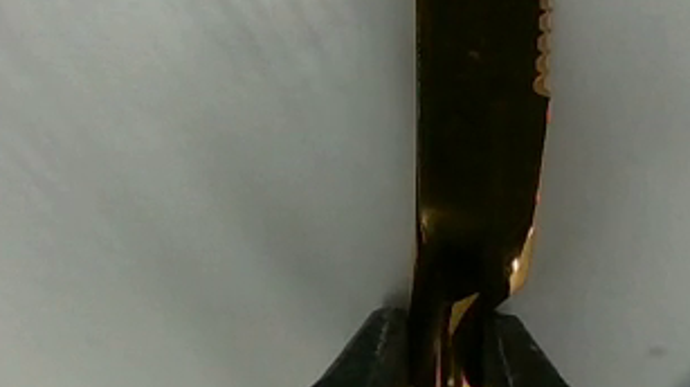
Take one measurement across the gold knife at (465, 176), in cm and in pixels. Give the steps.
Physical size ≈ 1.8 cm
Opposite edges: (417, 175), (538, 179)
Size in the image = √((538 - 417)² + (179 - 175)²) = 121 px
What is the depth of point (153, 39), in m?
0.128
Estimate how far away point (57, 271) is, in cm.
14.6
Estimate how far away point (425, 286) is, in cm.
13.9
